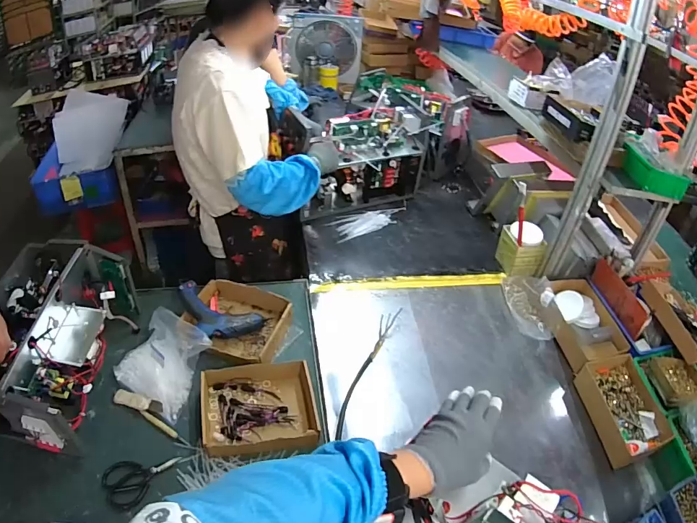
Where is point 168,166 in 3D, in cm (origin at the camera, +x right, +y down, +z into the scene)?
(-82.2, -45.3, 190.0)

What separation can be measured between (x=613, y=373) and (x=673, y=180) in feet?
1.670

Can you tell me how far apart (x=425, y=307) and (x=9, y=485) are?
102.2 cm

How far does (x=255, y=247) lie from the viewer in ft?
3.932

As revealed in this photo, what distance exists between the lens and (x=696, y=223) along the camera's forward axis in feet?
7.417

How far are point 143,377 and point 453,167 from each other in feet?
4.073

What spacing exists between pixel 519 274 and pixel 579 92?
0.725 m

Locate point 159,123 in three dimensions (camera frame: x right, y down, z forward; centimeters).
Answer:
(-89.3, -68.1, 192.5)

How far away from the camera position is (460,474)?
0.431 m

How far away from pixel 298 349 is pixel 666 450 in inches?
35.47

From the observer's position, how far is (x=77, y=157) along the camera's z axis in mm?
1763

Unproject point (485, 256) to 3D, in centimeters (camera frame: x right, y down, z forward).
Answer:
(40.9, -2.0, 128.8)

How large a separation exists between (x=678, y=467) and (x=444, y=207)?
3.484 feet

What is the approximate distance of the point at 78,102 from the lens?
1.833m

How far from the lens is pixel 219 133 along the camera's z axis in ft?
2.985

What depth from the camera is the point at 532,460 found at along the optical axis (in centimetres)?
78.1

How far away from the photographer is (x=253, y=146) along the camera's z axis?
0.959m

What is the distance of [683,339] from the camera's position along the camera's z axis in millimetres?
898
